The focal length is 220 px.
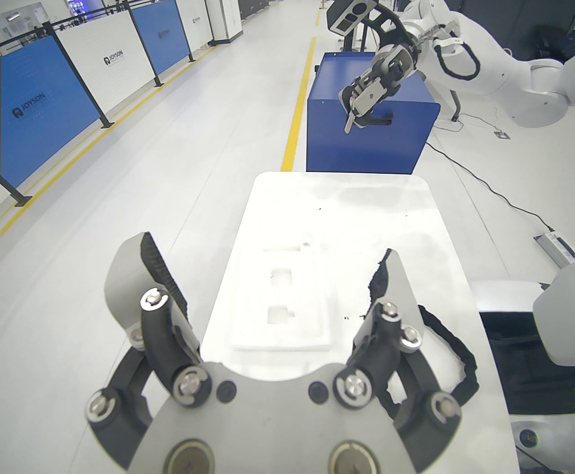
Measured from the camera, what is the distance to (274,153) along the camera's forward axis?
1964mm

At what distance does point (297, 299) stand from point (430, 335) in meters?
0.28

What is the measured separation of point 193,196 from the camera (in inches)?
66.85

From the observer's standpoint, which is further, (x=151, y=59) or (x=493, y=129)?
(x=151, y=59)

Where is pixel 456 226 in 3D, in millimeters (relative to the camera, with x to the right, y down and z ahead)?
(1160, -89, 1327)

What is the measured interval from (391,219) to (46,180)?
323.6 cm

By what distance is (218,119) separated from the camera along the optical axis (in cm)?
249.4

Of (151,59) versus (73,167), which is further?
(151,59)

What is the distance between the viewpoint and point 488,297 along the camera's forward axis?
704 mm

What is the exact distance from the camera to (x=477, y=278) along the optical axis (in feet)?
3.66

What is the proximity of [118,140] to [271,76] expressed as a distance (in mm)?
2337

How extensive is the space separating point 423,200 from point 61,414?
1.74 metres

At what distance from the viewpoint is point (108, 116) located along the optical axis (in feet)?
9.34

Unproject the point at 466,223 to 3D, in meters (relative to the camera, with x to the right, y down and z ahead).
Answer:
(1.240, -0.110, 1.334)

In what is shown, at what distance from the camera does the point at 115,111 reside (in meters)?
2.94

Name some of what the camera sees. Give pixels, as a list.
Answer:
- key (348, 123)

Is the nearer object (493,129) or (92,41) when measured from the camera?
(493,129)

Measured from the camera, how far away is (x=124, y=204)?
1.72 m
